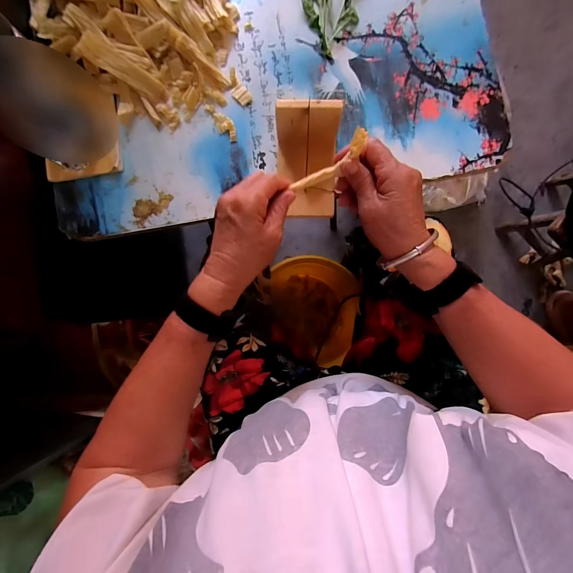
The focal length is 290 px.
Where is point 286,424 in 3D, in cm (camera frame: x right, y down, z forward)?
(0.0, 12.2, 26.0)

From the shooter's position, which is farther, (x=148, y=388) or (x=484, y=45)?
(x=484, y=45)

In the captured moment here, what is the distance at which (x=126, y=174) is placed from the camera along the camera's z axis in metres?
0.39

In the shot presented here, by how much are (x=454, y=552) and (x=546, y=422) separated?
0.17m

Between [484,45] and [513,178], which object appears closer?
[484,45]

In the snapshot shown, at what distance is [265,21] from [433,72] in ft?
0.79

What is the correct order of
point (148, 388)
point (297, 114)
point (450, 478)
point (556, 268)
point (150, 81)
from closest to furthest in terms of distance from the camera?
point (450, 478) → point (148, 388) → point (297, 114) → point (150, 81) → point (556, 268)

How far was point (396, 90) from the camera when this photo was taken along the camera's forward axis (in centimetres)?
39.6

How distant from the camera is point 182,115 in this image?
0.39 m

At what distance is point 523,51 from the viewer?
3.124 ft

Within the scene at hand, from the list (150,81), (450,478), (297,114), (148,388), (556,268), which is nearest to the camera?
(450,478)

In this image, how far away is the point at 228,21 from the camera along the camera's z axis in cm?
38.5

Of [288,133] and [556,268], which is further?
[556,268]

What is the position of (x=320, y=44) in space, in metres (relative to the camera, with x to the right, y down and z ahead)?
(0.046, -0.328, 0.396)

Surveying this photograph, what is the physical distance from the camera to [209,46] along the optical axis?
1.269ft

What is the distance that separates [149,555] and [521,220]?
1038mm

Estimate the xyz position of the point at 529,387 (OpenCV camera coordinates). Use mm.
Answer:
(220, 92, 265)

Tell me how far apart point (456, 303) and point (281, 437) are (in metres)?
0.21

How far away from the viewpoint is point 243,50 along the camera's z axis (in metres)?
0.40

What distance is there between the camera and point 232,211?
0.909 feet

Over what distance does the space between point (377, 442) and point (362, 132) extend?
0.28 m

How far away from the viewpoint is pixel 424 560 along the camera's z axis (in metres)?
0.15
